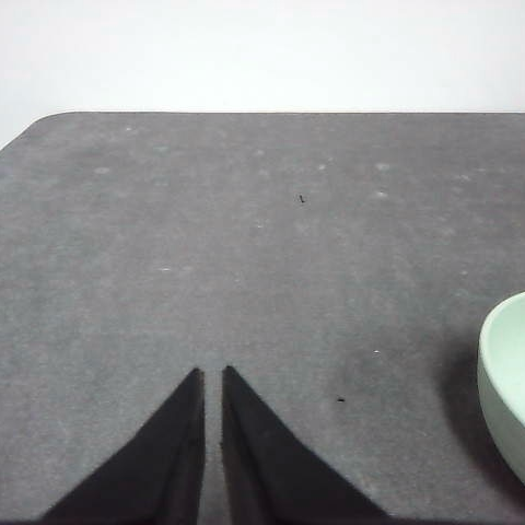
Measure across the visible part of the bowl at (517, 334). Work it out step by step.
Physical size ~ 8.4 cm
Opposite edges: (516, 295), (516, 474)
Size in pixels = 474 - 295 = 179 px
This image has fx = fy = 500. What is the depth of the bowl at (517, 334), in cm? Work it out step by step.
Depth = focal length * physical size / size in pixels = 500 * 8.4 / 179 = 23.5 cm
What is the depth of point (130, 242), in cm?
41.1
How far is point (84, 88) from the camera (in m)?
0.694
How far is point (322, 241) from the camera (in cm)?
40.8
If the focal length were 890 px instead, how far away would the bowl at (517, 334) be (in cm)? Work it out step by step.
Depth = focal length * physical size / size in pixels = 890 * 8.4 / 179 = 41.8 cm
